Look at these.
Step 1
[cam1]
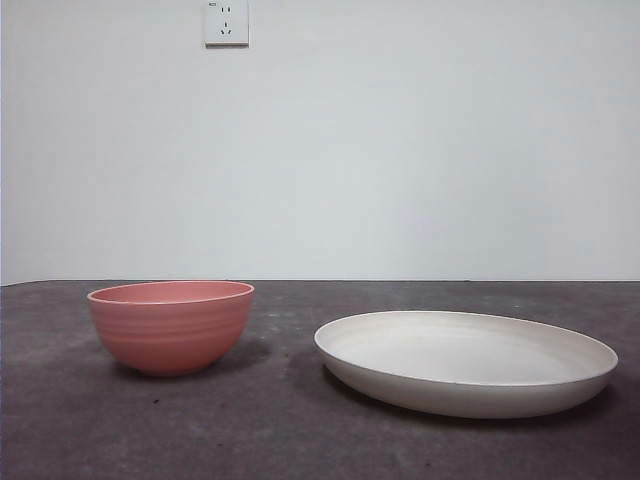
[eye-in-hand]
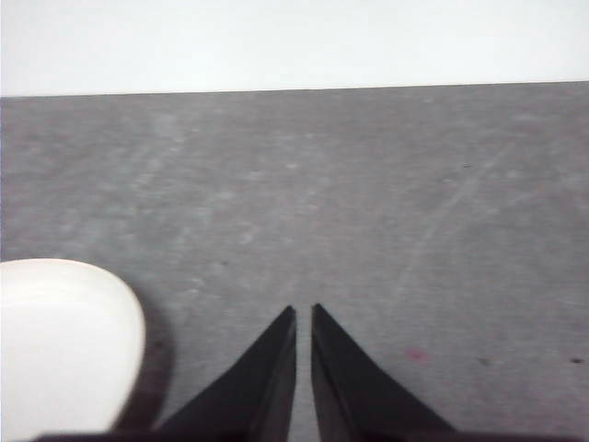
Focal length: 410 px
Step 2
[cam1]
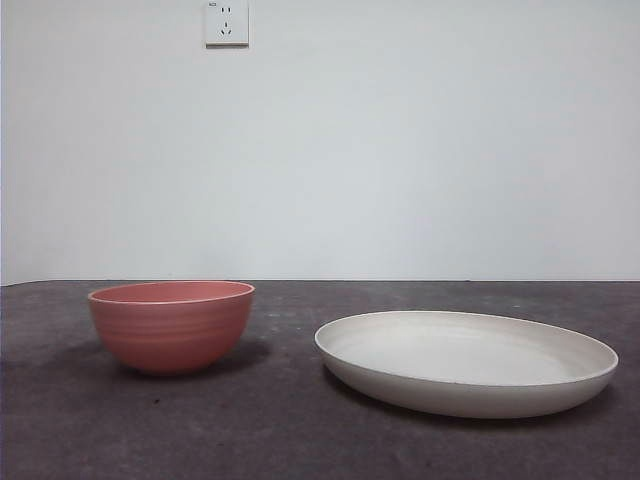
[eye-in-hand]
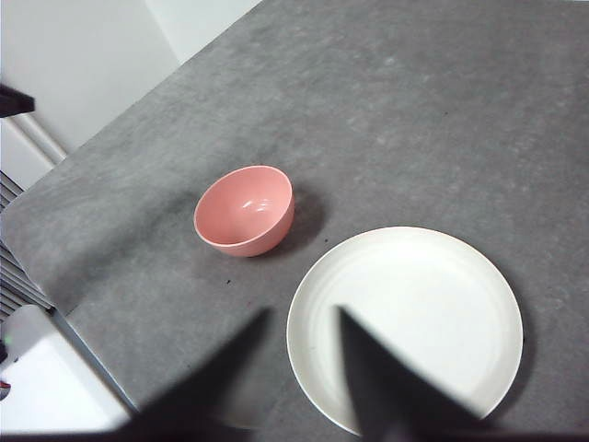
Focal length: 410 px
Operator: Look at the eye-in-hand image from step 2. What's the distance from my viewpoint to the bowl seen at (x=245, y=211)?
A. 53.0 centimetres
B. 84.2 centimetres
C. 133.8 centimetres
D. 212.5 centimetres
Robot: A.
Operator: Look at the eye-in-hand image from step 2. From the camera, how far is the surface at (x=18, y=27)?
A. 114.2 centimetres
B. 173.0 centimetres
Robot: A.
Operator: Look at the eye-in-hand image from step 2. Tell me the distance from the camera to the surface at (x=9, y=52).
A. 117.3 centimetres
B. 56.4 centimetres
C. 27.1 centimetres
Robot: A.
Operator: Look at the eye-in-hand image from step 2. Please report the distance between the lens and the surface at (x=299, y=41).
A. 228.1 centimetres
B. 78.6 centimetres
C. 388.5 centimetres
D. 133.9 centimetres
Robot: B.
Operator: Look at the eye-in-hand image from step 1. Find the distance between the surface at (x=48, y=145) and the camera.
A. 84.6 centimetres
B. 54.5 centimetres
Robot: B.
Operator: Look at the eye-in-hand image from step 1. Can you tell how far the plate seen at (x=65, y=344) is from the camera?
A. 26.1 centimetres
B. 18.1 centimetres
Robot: A.
